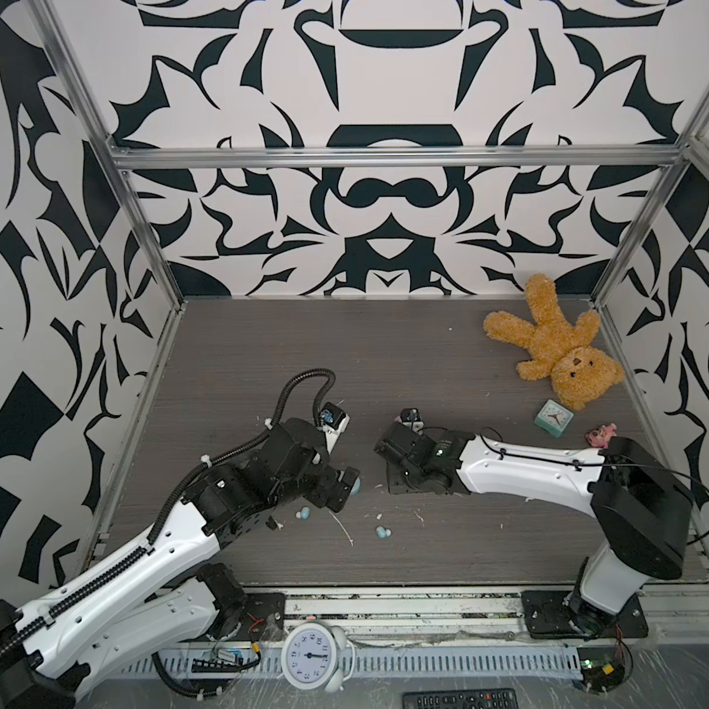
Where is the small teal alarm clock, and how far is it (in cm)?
(552, 416), 99.1 cm
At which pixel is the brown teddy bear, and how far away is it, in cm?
(582, 373), 98.1 cm
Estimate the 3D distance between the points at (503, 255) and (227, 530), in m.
0.968
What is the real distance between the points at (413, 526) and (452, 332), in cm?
51.2
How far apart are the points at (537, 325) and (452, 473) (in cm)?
62.6
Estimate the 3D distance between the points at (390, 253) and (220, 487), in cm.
81.0
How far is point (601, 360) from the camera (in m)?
0.984
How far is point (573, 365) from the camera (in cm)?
98.4
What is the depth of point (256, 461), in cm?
56.7
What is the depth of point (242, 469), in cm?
57.4
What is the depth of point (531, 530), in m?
0.853
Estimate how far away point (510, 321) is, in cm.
109.5
